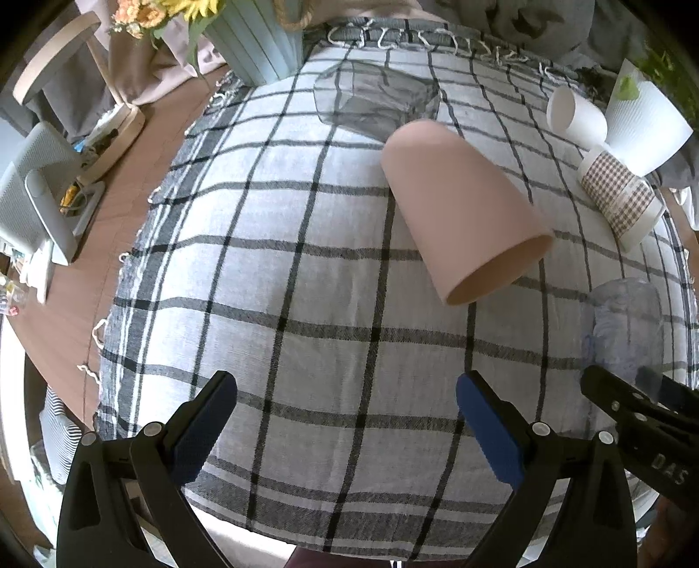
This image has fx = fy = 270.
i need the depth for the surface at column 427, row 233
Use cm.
approx. 13.2 cm
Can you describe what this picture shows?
A two-fingered gripper is held over a table with a black and white checked cloth, where several cups lie on their sides near some potted plants or flowers.
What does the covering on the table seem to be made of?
Woven fabric
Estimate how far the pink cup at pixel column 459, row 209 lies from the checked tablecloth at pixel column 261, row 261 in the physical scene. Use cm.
approx. 13.4 cm
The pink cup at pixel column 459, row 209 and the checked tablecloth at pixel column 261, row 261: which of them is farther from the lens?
the checked tablecloth
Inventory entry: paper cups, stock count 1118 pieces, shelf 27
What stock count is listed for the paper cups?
1118 pieces
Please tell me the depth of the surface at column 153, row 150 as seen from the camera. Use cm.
approx. 26.7 cm
